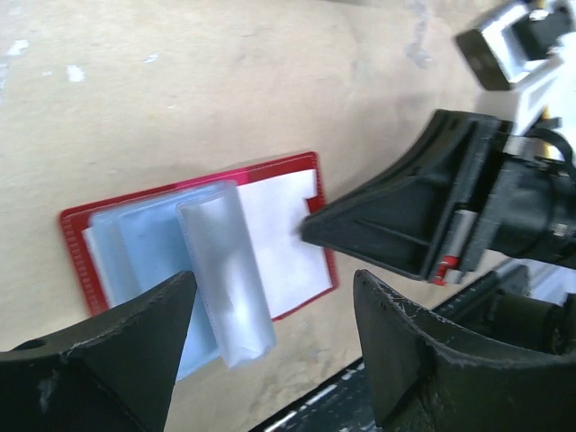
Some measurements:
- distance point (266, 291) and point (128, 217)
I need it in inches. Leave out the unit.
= 3.9
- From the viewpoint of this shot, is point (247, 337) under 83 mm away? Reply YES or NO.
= NO.
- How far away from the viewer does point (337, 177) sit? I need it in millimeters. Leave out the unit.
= 264
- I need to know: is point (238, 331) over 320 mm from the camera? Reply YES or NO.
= NO.
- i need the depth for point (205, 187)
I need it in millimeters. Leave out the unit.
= 197
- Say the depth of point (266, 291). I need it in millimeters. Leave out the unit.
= 229
